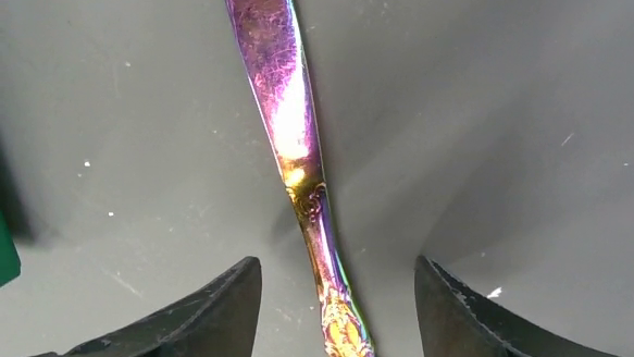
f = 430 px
the green book @ (11,266) lateral side vs the fingertips	left
remaining TCP advance to the green book @ (11,266)	1.0 cm
